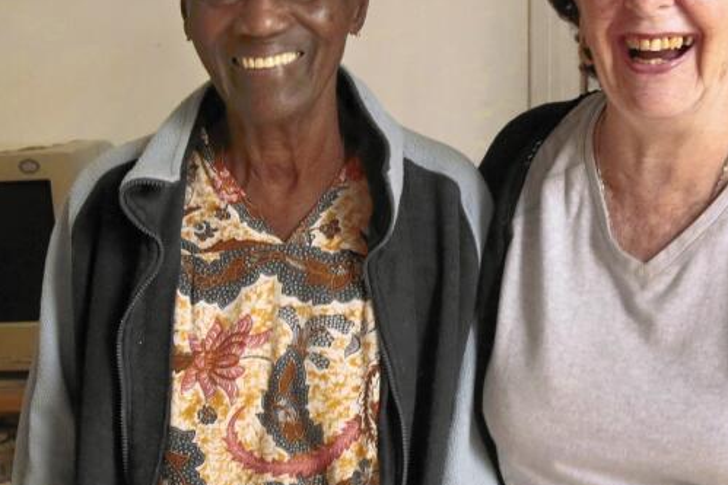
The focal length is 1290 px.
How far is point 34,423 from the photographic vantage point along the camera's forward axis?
1.23 m

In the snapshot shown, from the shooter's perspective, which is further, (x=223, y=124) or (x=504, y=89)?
(x=504, y=89)

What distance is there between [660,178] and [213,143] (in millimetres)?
434

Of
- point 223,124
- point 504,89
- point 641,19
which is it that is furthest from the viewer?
point 504,89

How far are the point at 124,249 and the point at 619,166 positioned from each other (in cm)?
45

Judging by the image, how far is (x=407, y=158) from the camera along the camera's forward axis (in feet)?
4.04

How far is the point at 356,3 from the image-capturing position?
1.26 meters

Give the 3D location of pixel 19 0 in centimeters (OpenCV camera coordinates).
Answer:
(-65, -45, 250)

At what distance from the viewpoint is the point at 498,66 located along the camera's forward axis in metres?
2.44

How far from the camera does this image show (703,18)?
42.4 inches

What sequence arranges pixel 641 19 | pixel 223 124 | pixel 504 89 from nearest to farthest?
pixel 641 19 < pixel 223 124 < pixel 504 89

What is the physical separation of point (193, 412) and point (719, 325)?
0.47 metres

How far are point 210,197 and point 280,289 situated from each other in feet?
0.39

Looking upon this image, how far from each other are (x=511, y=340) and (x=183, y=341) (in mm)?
297

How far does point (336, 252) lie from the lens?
1.20 metres

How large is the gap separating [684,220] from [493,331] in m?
0.20

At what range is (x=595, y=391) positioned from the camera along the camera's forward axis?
1.09 m

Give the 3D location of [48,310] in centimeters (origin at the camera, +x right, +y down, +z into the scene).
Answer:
(-29, 6, 122)

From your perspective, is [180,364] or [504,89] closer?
[180,364]

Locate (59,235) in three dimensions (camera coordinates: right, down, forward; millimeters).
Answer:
(-283, -6, 1226)

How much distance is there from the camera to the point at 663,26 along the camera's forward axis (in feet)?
3.53

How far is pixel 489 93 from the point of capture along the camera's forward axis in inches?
96.3
